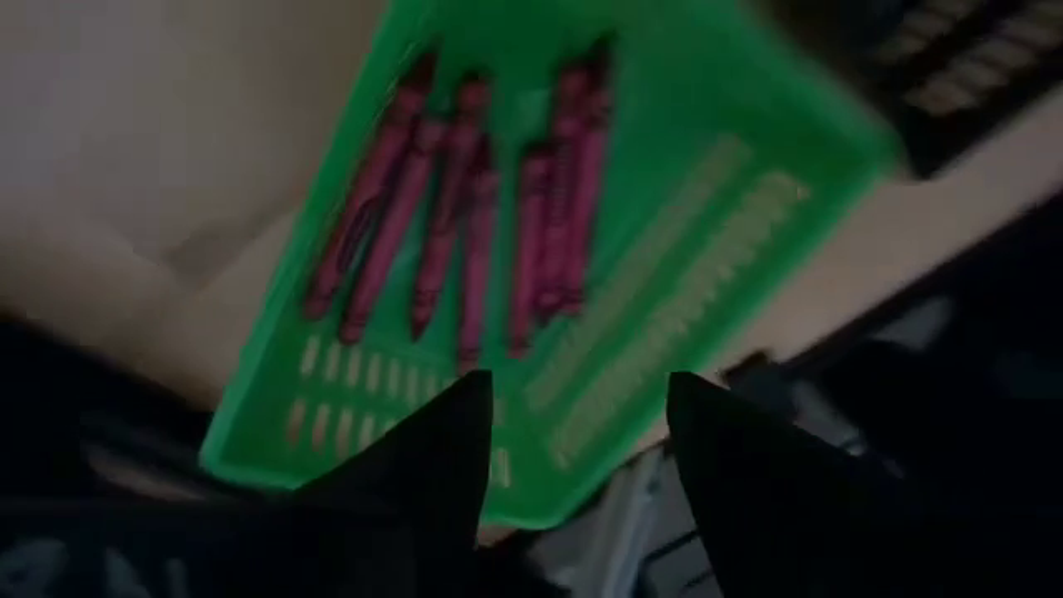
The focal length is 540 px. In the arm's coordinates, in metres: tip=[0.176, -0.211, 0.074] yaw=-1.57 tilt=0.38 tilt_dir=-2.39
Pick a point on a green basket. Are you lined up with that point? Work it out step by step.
Green basket: at (698, 216)
Spot straight below the gripper: (499, 219)
Gap right in the picture ≈ 0.058 m
Gap up in the picture ≈ 0.005 m
Picture right, in the arm's axes = (cos(yaw), sin(yaw)) = (cos(-1.57), sin(-1.57)) = (0.001, -1.000)
Picture up, in the arm's axes = (-sin(yaw), cos(yaw)) = (1.000, 0.001)
Move = gap right × picture right + gap up × picture up = 0.058 × (0.001, -1.000) + 0.005 × (1.000, 0.001) = (0.005, -0.058) m
Target = tip + move = (0.176, -0.211) + (0.005, -0.058) = (0.181, -0.269) m
Length of the move = √(0.005² + (-0.058)²) = 0.058 m
Lined up (within 0.02 m)? 0.058 ≥ 0.02, so no
